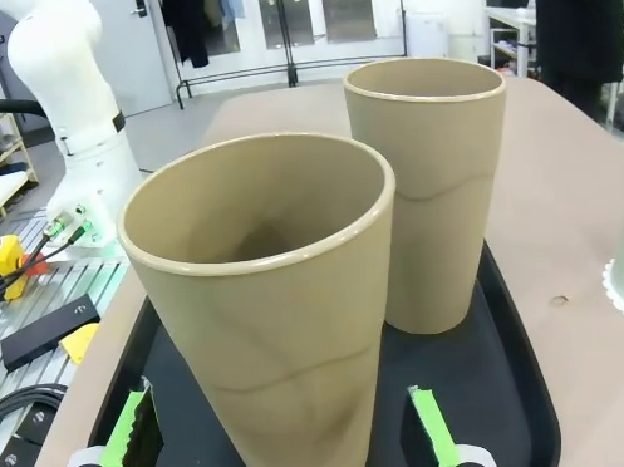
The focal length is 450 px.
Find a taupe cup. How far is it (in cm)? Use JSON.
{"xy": [258, 239], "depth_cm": 19.2}
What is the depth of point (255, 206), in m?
0.183
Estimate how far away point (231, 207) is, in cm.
18.0
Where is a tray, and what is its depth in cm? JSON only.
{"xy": [480, 367], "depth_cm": 25.3}
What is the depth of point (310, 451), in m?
0.171
